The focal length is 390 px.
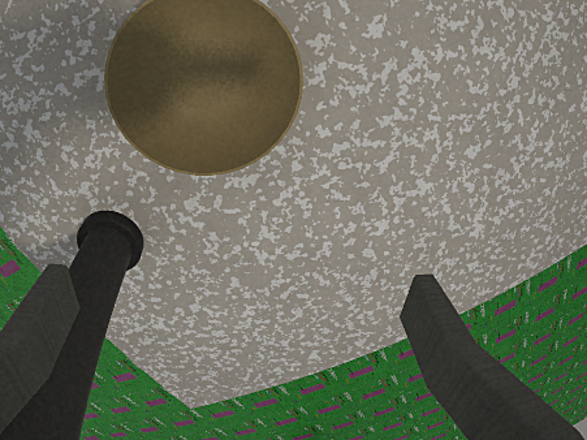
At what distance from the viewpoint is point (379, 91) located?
41.2 cm

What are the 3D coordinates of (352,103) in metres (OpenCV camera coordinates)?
(0.067, -0.128, 0.416)

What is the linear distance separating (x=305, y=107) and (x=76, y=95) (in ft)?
0.843

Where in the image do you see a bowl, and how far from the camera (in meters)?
(203, 80), 0.378 meters

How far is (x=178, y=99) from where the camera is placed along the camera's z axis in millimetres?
386

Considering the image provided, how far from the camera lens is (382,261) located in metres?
0.545

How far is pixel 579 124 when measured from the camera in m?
0.461

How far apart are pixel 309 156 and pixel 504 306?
62.89 inches

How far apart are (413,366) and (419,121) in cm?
162.8

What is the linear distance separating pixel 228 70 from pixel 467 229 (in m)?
0.397

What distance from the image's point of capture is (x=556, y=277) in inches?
62.07

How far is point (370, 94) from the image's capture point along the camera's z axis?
41.2cm

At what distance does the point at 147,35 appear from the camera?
0.328 meters

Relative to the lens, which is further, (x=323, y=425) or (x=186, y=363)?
(x=323, y=425)

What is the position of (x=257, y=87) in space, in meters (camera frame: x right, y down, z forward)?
(-0.036, -0.137, 0.386)

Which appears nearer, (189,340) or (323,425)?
(189,340)

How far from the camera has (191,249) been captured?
497 mm
